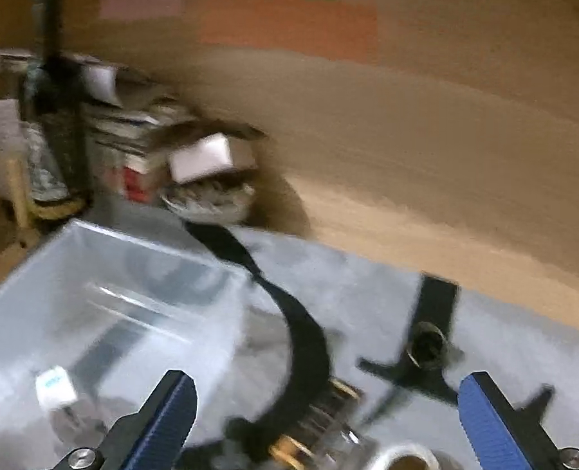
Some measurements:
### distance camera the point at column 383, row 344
0.316 m

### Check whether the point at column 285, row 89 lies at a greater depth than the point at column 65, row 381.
yes

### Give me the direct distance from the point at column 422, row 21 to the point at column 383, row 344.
0.305 m

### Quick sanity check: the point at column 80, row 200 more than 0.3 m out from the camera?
yes

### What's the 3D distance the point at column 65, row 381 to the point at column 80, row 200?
0.236 m

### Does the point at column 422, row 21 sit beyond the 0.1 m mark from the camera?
yes

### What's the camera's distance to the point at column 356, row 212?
0.451 m

